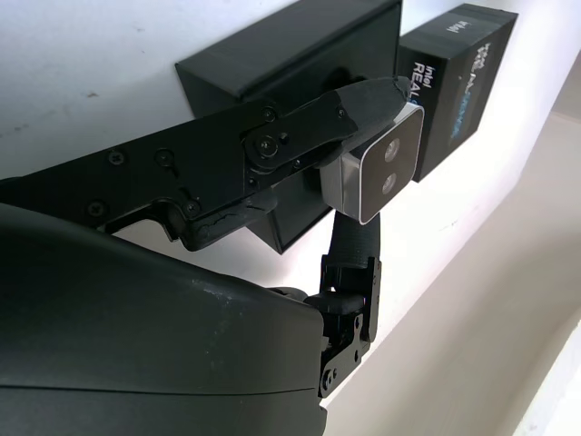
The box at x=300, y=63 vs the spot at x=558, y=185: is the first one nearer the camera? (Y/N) Y
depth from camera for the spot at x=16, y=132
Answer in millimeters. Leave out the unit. 107
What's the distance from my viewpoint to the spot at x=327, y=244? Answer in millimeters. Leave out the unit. 303
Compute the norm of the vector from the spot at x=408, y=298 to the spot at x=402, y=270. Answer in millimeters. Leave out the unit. 164
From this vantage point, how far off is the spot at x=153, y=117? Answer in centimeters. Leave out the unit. 13.5
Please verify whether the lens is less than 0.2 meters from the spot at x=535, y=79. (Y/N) N
